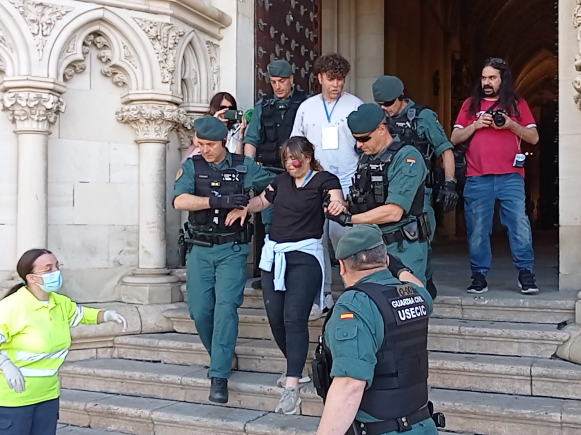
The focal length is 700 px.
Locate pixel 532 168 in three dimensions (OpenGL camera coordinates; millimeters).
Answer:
(8224, 1679, -23977)

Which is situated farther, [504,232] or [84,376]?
[504,232]

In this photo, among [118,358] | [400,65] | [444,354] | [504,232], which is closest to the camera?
[444,354]

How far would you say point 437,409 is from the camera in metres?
4.11

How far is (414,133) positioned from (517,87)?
2027 cm

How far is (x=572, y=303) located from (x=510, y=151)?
3.84 feet

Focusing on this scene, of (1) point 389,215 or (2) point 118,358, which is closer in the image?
(1) point 389,215

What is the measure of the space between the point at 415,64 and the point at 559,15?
21.6ft

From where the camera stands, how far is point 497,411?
13.0 ft

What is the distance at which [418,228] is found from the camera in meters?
3.93

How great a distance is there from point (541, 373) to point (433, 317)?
104cm

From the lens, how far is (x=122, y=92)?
606 cm

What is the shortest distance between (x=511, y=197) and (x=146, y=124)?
3037mm

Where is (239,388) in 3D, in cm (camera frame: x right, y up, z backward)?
(-33, -112, -458)

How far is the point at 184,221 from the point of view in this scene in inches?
254

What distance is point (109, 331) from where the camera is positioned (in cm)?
554

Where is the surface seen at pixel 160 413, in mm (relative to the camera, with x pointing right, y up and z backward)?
(-835, -1260, -4462)

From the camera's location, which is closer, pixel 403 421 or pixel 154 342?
pixel 403 421

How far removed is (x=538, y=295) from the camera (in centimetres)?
519

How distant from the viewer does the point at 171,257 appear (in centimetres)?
641

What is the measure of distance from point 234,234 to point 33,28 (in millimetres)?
2517

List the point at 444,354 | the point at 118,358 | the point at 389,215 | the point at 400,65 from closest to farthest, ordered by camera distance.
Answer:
the point at 389,215 < the point at 444,354 < the point at 118,358 < the point at 400,65

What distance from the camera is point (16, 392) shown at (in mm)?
3138
